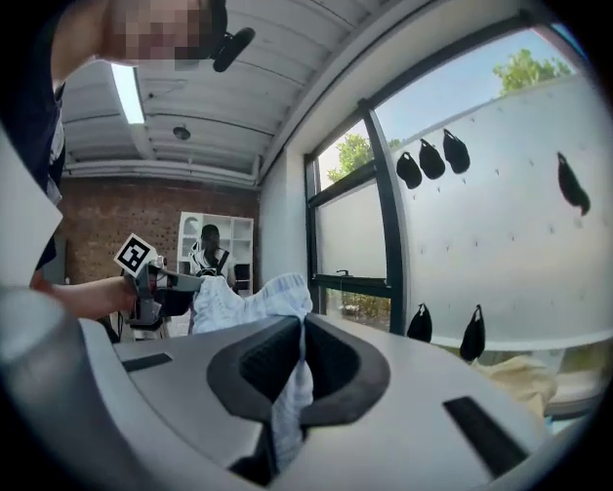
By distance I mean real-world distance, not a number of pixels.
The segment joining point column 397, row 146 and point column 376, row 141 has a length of 15.6cm.
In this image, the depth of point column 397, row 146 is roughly 80.6cm.
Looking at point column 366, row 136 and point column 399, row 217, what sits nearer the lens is point column 399, row 217.
